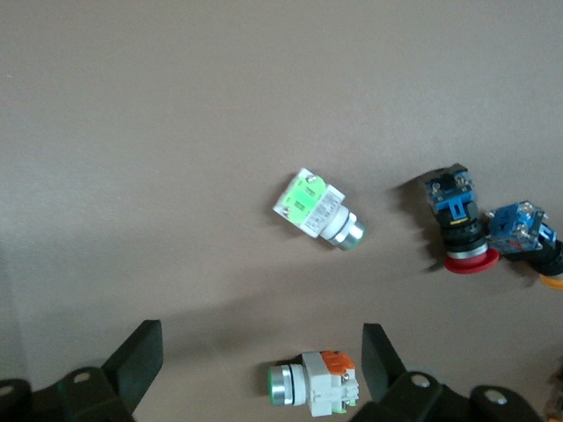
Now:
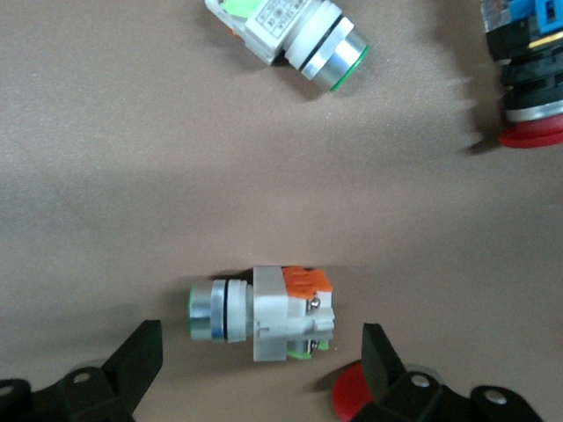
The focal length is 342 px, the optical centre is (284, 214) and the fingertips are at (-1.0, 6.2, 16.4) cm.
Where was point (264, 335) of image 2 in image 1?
[318, 399]
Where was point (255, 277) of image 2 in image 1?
[305, 361]
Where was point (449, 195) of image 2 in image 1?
[419, 298]
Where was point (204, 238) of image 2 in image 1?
[271, 338]
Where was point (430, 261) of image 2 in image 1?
[413, 340]
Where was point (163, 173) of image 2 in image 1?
[246, 302]
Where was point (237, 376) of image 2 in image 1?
out of view
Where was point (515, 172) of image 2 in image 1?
[456, 285]
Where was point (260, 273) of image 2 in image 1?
[308, 358]
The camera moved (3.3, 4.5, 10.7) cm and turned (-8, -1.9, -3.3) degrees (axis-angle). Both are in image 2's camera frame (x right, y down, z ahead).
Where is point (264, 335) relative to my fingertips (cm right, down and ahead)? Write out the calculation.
Match in image 1: (318, 399)
Lens distortion: small
Without the rotation = (318, 399) rotated by (8, 1.9, 3.3) degrees = (318, 344)
Shift in x = 318 − 264 = 54 px
Pixels from centre = 318 − 284 = 34 px
Depth = (focal length × move right − pixels from centre × move ahead) / shift = (342 × 3.3 − 34 × 10.7) / 54 = (1128.6 − 363.8) / 54 = 764.8 / 54 = 14.2 cm
Right of the camera = (x − centre x) × depth / focal length = (264 − 284) × 14.2 / 342 = -0.8 cm
Down from the camera = (y − centre y) × depth / focal length = (335 − 214) × 14.2 / 342 = 5.0 cm
From the fingertips = (right, down, depth) − fingertips = (-0.8, 5.0, 14.2) − (-1.0, 6.2, 16.4) = (0.2, -1.2, -2.2) cm
Between the fingers? maybe
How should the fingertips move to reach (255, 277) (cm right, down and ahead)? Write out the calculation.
Match in image 1: (305, 361)
Lens distortion: small
Without the rotation = (305, 361) rotated by (8, 1.9, 3.3) degrees = (308, 309)
Shift in x = 308 − 255 = 53 px
Pixels from centre = 308 − 284 = 24 px
Depth = (focal length × move right − pixels from centre × move ahead) / shift = (342 × 3.3 − 24 × 10.7) / 53 = (1128.6 − 256.8) / 53 = 871.8 / 53 = 16.4 cm
Right of the camera = (x − centre x) × depth / focal length = (255 − 284) × 16.4 / 342 = -1.4 cm
Down from the camera = (y − centre y) × depth / focal length = (277 − 214) × 16.4 / 342 = 3.0 cm
From the fingertips = (right, down, depth) − fingertips = (-1.4, 3.0, 16.4) − (-1.0, 6.2, 16.4) = (-0.4, -3.2, 0.0) cm
Between the fingers? no
